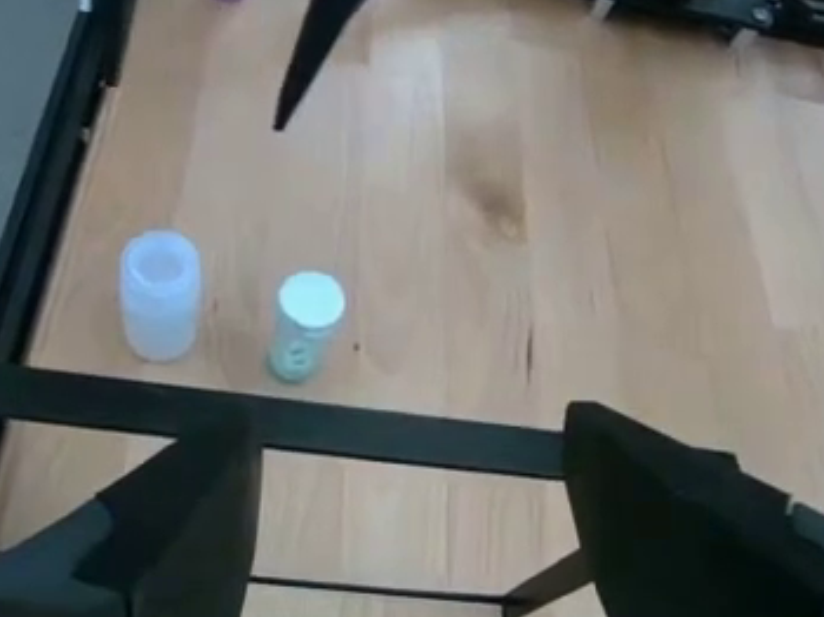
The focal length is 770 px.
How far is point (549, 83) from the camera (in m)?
0.482
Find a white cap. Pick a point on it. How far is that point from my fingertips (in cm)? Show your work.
Where the fingertips would meet: pixel (403, 450), depth ≈ 10.9 cm
White cap: pixel (314, 302), depth ≈ 30.5 cm
Forward = object depth - fingertip depth = 30.5 - 10.9 = 19.6 cm
Right of the fingertips ≈ -1.7 cm
Down from the fingertips ≈ -2.6 cm
Straight-line distance = √(forward² + right² + down²) = √(19.6² + (-1.7)² + (-2.6)²) = 19.8 cm
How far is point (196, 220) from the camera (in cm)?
38.8
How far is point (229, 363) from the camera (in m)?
0.354
